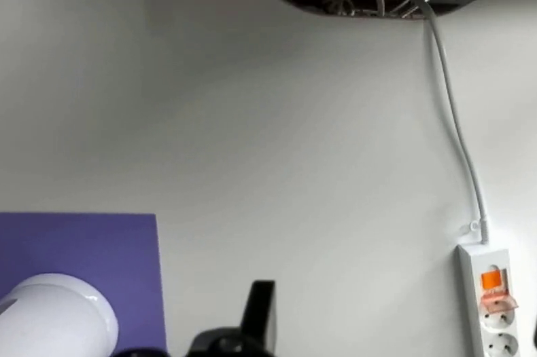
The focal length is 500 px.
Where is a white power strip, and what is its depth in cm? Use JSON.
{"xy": [484, 260], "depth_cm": 57.1}
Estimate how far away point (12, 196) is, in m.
0.56
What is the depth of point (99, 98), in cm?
53.0
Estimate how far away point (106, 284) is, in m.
0.60
